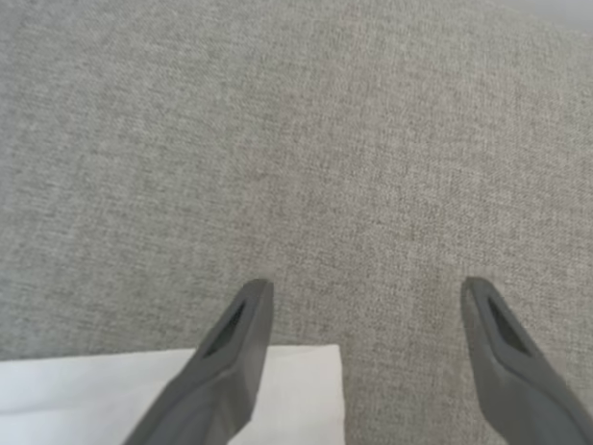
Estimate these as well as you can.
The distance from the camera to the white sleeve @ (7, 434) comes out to 0.109m.
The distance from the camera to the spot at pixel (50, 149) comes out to 0.132m.
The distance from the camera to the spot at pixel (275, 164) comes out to 0.133m.
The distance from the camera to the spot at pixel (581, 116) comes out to 0.147m.
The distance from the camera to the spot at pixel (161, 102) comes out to 0.138m.
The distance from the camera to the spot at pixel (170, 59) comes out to 0.143m.
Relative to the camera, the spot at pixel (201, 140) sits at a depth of 0.134m.
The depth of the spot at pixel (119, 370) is 0.114m.
